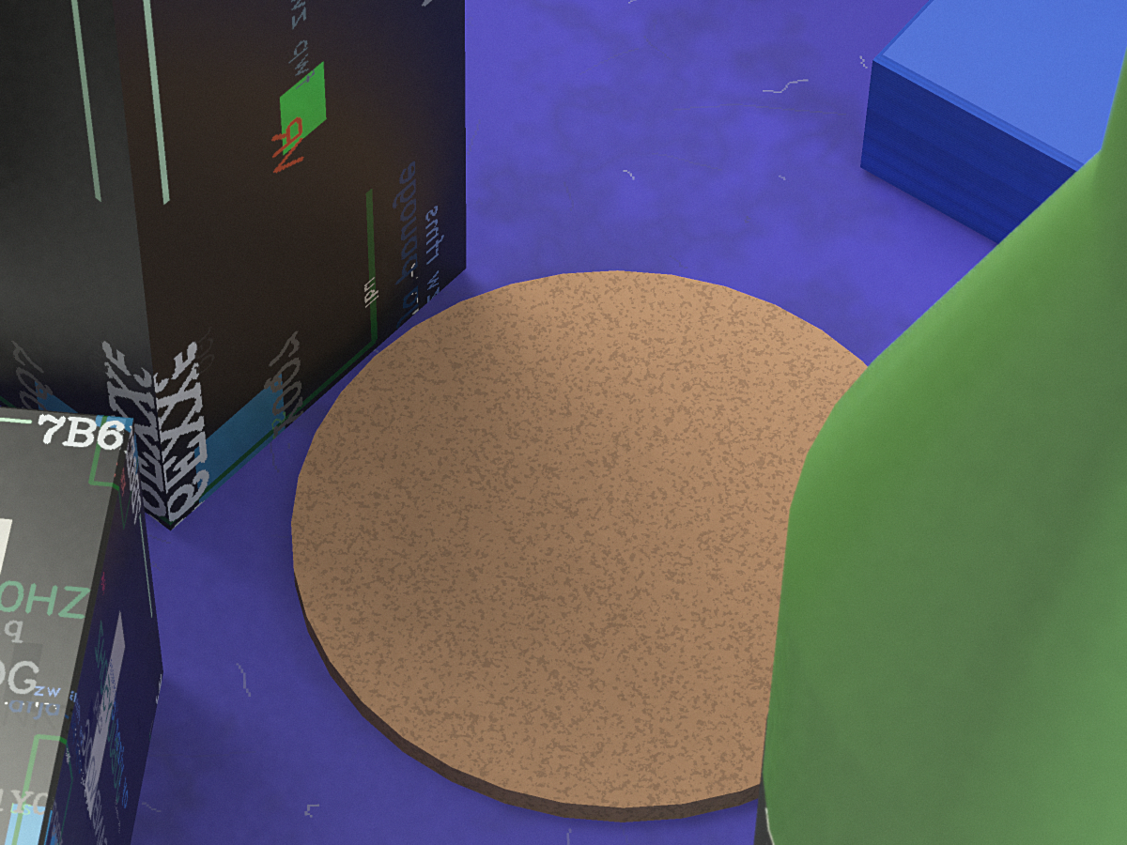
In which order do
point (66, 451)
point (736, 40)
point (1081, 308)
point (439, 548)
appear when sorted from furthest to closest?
point (736, 40) > point (439, 548) > point (66, 451) > point (1081, 308)

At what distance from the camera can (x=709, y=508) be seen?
595mm

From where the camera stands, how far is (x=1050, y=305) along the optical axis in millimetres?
329

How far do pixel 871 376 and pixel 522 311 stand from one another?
251 millimetres

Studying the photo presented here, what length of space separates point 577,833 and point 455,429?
0.071 metres

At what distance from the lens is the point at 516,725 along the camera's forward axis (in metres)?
0.571

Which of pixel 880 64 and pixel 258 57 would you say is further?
pixel 880 64

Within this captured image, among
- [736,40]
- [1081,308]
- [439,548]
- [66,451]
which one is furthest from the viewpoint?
[736,40]

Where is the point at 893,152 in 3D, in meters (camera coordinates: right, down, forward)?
(0.053, -0.043, 0.632)

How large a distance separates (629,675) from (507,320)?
2.69 inches

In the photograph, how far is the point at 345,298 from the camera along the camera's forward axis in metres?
0.598

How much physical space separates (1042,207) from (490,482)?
0.261 meters

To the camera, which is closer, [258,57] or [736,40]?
[258,57]

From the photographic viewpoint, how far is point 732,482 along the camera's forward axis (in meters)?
0.598

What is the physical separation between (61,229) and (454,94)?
69 mm

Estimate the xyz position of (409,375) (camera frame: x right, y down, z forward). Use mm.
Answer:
(-24, -7, 609)

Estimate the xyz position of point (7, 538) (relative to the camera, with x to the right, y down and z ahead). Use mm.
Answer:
(-73, 15, 517)

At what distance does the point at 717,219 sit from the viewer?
634mm

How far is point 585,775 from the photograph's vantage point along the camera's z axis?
56.6 cm

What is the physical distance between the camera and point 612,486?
597 millimetres

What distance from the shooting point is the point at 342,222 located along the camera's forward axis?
584mm

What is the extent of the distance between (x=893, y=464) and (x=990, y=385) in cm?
1.7
